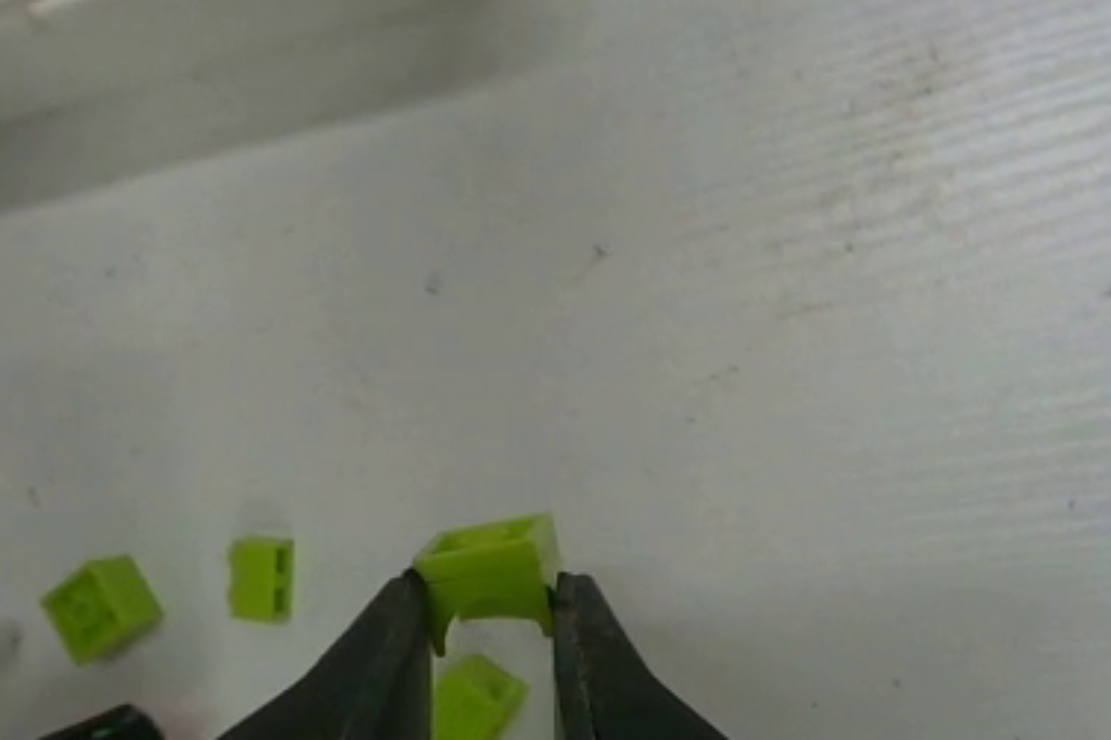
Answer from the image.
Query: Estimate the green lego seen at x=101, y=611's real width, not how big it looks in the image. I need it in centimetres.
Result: around 2.0 cm
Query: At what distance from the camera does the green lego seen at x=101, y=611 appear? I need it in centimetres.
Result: around 23.7 cm
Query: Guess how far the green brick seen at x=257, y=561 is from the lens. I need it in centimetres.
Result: around 23.0 cm
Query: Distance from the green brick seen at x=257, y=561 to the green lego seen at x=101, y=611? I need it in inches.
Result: around 1.4 in
